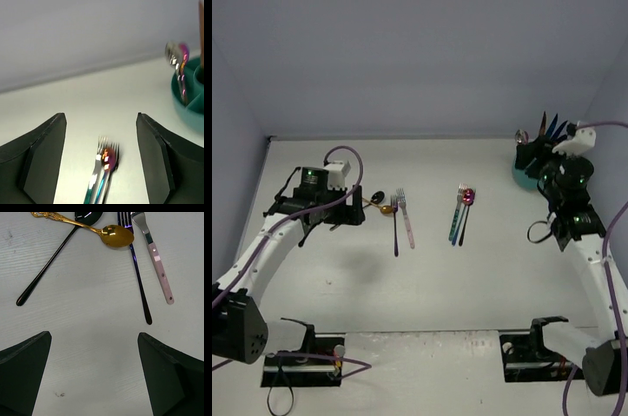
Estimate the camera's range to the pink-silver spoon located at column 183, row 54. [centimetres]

40.8

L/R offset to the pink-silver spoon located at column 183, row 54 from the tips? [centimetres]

right: 16.2

